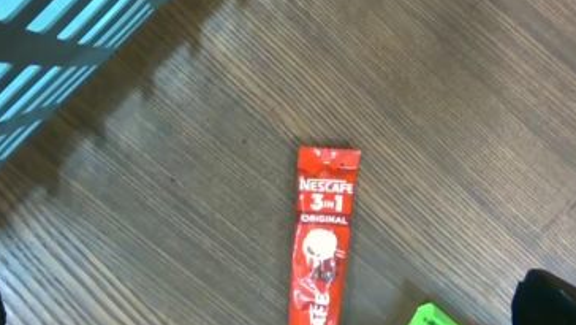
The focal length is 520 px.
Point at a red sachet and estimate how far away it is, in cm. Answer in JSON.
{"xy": [328, 165], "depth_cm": 28.6}
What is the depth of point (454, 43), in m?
0.295
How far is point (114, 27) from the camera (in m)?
0.215
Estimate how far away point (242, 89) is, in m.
0.290
